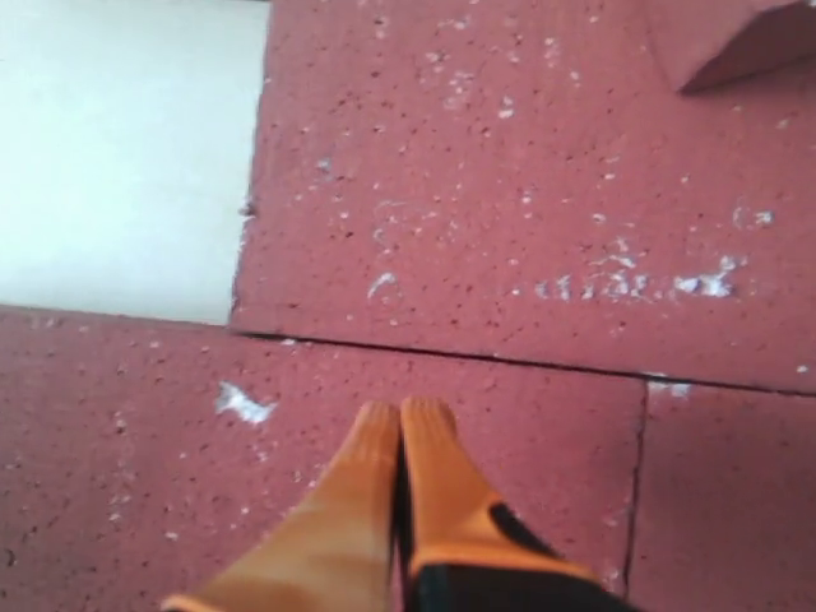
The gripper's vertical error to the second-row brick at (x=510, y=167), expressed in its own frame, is 4 cm up.
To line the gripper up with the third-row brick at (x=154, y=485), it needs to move 7 cm to the left.
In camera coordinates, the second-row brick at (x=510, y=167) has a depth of 19 cm.
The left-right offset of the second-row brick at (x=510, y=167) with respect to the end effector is 3 cm to the right.
